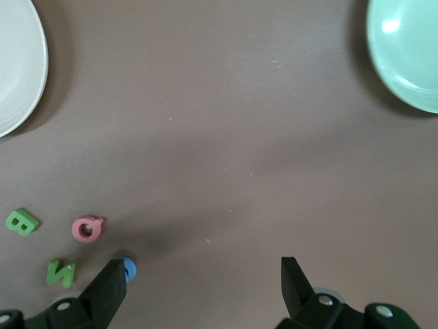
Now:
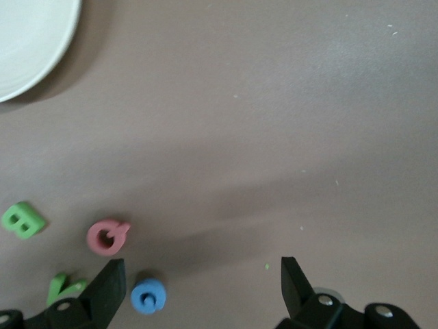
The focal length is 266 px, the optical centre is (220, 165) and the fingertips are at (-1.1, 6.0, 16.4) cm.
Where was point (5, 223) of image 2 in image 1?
[8, 225]
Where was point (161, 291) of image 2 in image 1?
[132, 265]
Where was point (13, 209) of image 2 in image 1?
[13, 214]
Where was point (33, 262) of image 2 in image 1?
[33, 252]
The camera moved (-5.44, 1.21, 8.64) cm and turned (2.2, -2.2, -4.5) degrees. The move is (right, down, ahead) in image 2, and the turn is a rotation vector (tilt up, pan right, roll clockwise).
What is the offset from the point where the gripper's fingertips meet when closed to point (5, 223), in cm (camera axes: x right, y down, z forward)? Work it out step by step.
Match in image 1: (8, 225)
Lens distortion: small
Without the rotation = (8, 225) rotated by (-2.2, 2.2, 4.5) degrees = (18, 218)
Parallax in x = 18 - 5 = 13 px
Pixels from centre = 18 - 220 = -202 px
Depth = (focal length × move right - pixels from centre × move ahead) / parallax = (266 × (-5.44) - (-202) × 8.64) / 13 = (-1447.04 - (-1745.28)) / 13 = 298.24 / 13 = 22.9 cm
Right of the camera ≈ -18.8 cm
Down from the camera ≈ 5.1 cm
Offset = (right, down, depth) - fingertips = (-18.8, 5.1, 22.9) - (-1.1, 6.0, 16.4) = (-17.7, -0.9, 6.5) cm
Between the fingers? no
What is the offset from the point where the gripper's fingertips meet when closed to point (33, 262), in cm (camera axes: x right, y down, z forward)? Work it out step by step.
Match in image 1: (33, 252)
Lens distortion: small
Without the rotation = (33, 252) rotated by (-2.2, 2.2, 4.5) degrees = (39, 247)
Parallax in y = 247 - 262 = -15 px
Pixels from centre = 247 - 165 = 82 px
Depth = (focal length × move down - pixels from centre × move ahead) / parallax = (266 × 1.21 - 82 × 8.64) / (-15) = (321.86 - 708.48) / (-15) = -386.62 / (-15) = 25.8 cm
Right of the camera ≈ -18.4 cm
Down from the camera ≈ 9.5 cm
Offset = (right, down, depth) - fingertips = (-18.4, 9.5, 25.8) - (-1.1, 6.0, 16.4) = (-17.3, 3.5, 9.4) cm
Between the fingers? no
